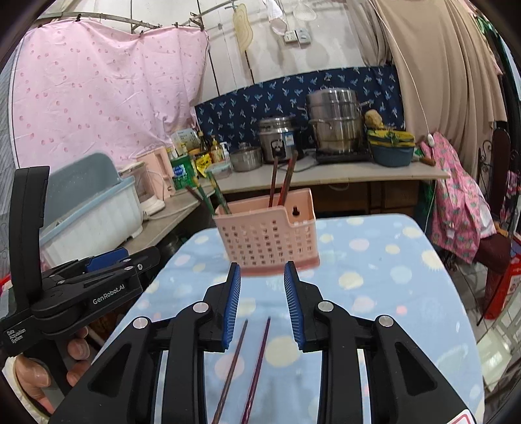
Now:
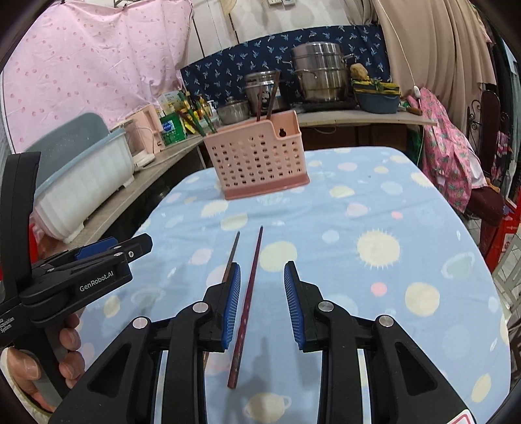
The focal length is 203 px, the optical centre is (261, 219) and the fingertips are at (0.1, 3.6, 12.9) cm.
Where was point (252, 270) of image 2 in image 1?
[260, 357]
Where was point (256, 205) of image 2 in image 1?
[265, 290]
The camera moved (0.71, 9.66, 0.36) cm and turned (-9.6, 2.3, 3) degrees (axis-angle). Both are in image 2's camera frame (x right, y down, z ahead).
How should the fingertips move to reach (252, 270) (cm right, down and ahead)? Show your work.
In image 1: (260, 357)
Lens distortion: too large to triangulate
Depth ≈ 26.4 cm
Right of the camera ≈ -1.2 cm
Down from the camera ≈ 6.8 cm
From the fingertips = (right, down, depth) - fingertips = (-1.2, 6.8, 26.4) - (0.1, 3.6, 12.9) = (-1.3, 3.2, 13.5) cm
Is that point where the fingertips would close? no
